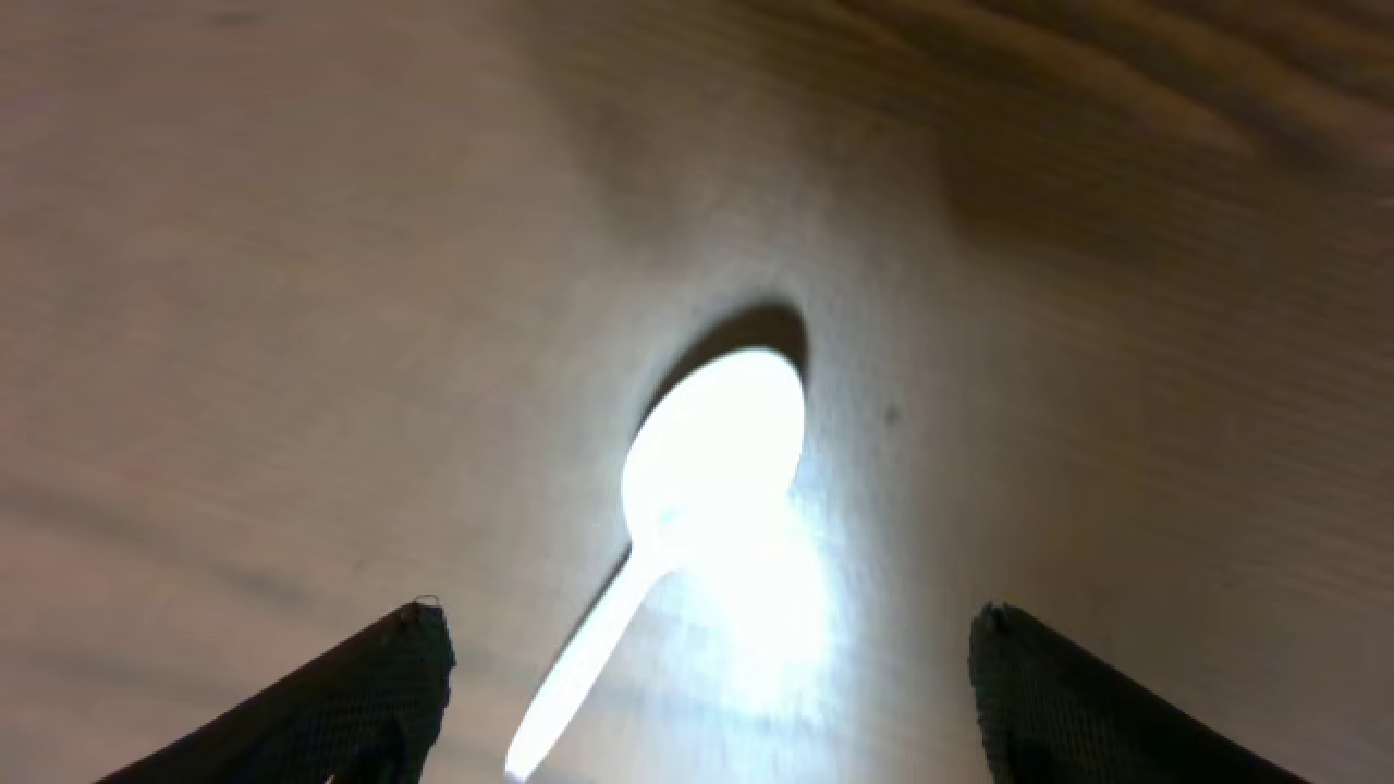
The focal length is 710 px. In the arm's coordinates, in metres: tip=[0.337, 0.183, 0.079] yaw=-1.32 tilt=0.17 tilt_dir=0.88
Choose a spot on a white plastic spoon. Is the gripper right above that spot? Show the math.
White plastic spoon: pixel (719, 443)
Where the gripper would land: (730, 436)
Error right in the image ≈ -0.002 m
Error up in the image ≈ -0.001 m
Image right, in the arm's axes = (cos(yaw), sin(yaw)) = (cos(-1.32), sin(-1.32)) = (0.248, -0.969)
Image up, in the arm's axes = (-sin(yaw), cos(yaw)) = (0.969, 0.248)
Move = error right * image right + error up * image up = -0.002 * (0.248, -0.969) + (-0.001) * (0.969, 0.248) = (-0.001, 0.002) m
New position = tip + move = (0.337, 0.183) + (-0.001, 0.002) = (0.336, 0.185) m
Length of the move = sqrt((-0.001)^2 + 0.002^2) = 0.002 m
Lined up (within 0.02 m)? 0.002 < 0.02, so yes
